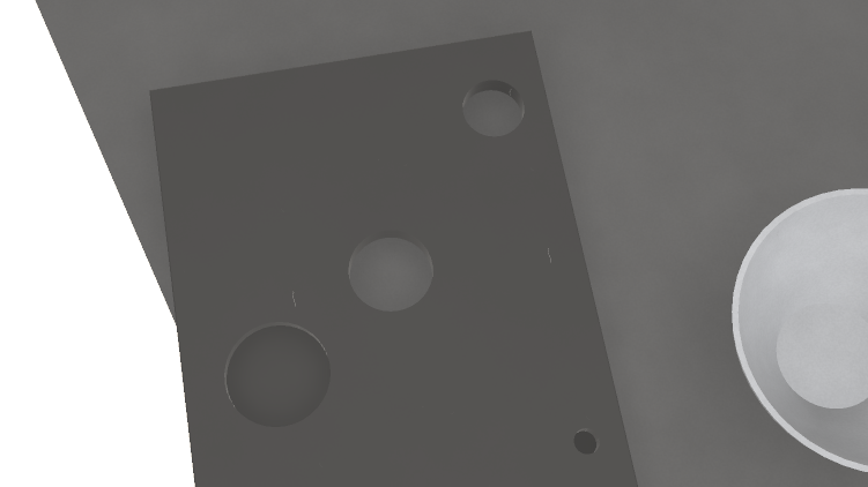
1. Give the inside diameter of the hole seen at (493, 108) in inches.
1 inch
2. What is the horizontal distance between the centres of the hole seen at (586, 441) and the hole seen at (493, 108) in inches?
5 inches
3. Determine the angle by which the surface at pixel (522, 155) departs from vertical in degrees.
90 deg
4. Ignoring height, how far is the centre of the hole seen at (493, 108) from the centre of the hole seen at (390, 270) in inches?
3 inches
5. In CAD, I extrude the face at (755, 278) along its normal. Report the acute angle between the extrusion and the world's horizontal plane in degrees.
27 deg
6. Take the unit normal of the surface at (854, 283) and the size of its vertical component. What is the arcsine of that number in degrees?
35 deg
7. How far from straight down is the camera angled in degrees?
17 deg
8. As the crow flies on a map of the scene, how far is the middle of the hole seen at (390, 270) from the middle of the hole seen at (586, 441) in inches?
4 inches
